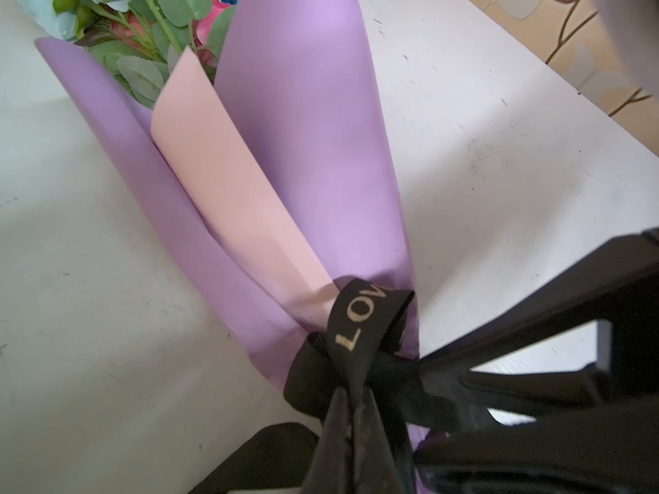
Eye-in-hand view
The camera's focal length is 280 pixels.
The camera sees the black ribbon seen at (358,316) at a depth of 9 centimeters.
Looking through the camera, the spot at pixel (185,352) is about 16 centimeters away.
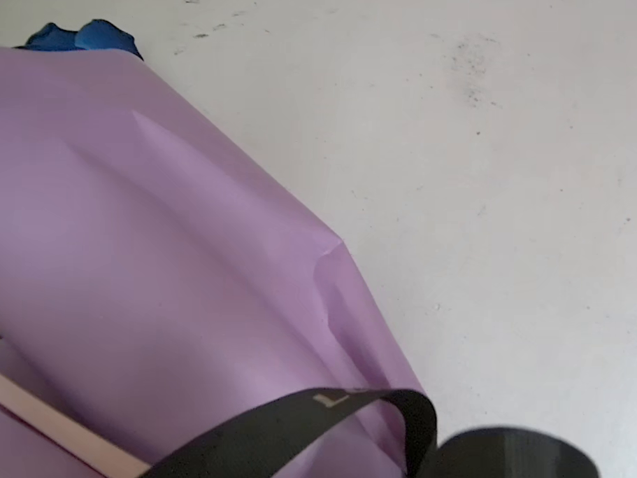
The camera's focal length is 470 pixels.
The camera sees the bouquet seen at (117,230) at a depth of 15 centimeters.
Looking through the camera, the spot at pixel (229,350) is about 15 centimeters away.
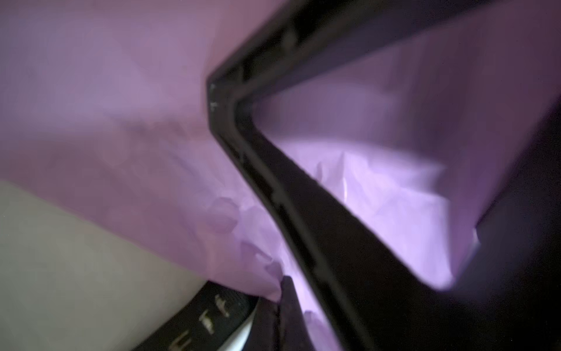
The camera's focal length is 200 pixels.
The camera sees the spot at pixel (182,287) at a depth of 7 centimeters.
Looking through the camera, the ribbon seen at (206,322) is about 8 centimeters away.
